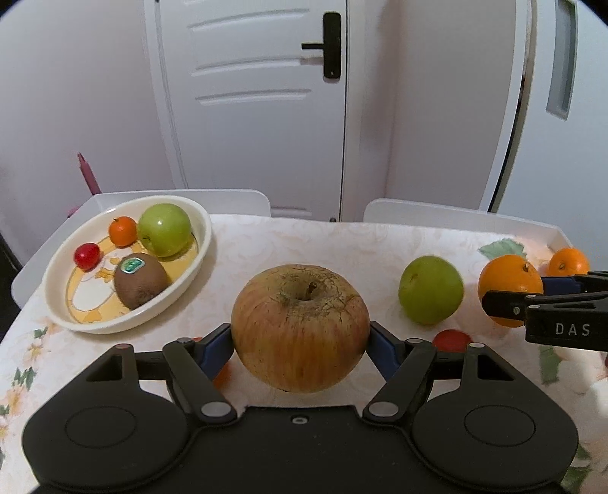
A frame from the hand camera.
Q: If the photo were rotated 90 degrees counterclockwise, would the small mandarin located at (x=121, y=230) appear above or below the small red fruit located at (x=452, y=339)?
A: below
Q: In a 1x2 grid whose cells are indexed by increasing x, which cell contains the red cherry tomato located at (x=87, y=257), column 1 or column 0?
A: column 0
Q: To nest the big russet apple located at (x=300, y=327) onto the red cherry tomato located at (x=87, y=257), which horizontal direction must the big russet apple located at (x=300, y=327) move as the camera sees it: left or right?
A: left
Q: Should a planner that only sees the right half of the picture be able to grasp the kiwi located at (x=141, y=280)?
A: no
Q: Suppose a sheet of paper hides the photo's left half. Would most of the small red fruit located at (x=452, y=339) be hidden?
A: no
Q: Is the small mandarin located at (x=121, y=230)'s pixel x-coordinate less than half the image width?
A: yes
